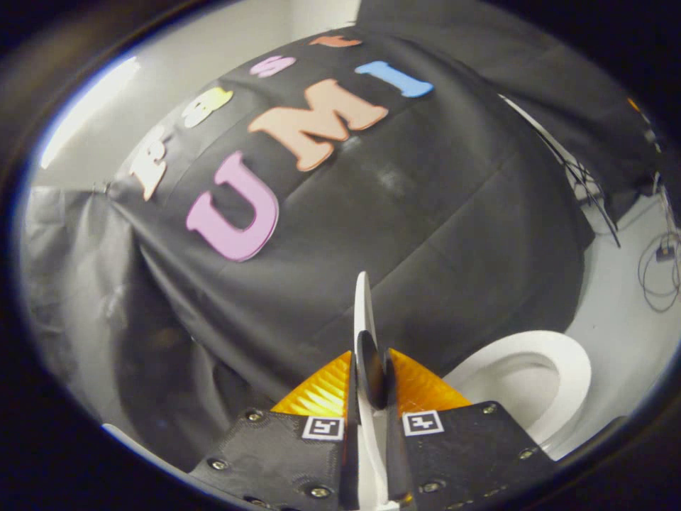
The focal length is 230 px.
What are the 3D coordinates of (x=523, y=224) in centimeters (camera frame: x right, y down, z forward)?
(55.5, -11.8, 54.9)

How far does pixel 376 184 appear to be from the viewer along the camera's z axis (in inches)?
23.85

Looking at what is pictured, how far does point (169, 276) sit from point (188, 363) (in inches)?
13.00

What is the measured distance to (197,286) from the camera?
26.41 inches

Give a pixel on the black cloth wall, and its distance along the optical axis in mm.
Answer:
[403,235], 605 mm

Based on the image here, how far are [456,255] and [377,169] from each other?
353 millimetres

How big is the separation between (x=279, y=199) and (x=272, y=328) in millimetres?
439

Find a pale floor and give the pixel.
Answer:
(623,313)

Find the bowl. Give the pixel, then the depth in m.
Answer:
(523, 387), 0.306 m

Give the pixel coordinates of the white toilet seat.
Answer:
(562, 355)

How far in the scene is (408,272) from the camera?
606 mm

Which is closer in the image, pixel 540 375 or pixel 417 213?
pixel 540 375

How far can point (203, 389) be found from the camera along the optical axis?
0.406 m

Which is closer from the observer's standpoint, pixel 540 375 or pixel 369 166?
pixel 540 375

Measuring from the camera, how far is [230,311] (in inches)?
26.22

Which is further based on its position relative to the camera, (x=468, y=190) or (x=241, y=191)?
(x=241, y=191)

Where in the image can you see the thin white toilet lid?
[364, 304]

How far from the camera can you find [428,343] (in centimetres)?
61.0

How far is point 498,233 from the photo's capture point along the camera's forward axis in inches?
22.22

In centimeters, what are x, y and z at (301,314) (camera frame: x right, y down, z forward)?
(-11.7, 19.3, 65.1)

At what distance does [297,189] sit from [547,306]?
3.054 feet

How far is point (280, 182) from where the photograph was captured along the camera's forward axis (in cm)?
62.9
